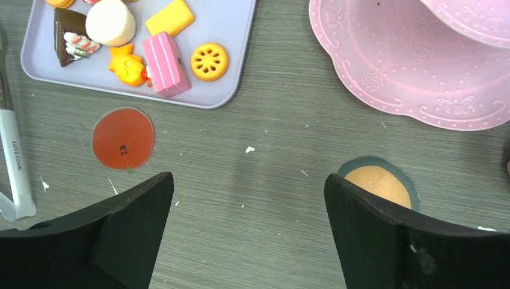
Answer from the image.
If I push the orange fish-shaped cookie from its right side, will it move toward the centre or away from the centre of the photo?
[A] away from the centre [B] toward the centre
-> A
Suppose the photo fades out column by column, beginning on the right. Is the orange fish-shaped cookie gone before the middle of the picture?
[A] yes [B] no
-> B
